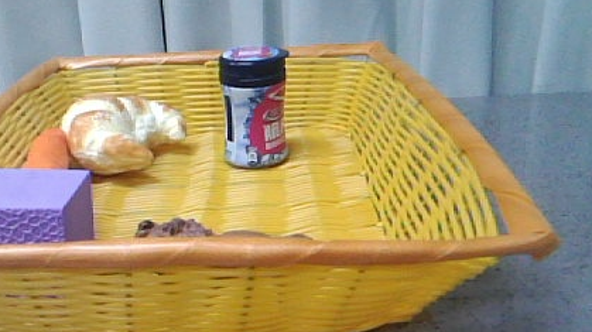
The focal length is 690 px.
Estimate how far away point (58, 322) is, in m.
0.272
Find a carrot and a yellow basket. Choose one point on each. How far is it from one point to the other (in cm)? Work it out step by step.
Carrot: at (48, 151), depth ≈ 45.2 cm
Yellow basket: at (387, 175), depth ≈ 43.2 cm
Offset in the image plane ≈ 21.6 cm
Depth offset = 45.2 − 43.2 = 2.0 cm
Distance = √(offset in the image plane² + depth offset²) = √(21.6² + 2.0²) = 21.7 cm
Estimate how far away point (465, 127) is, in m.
0.359
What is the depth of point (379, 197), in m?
0.433
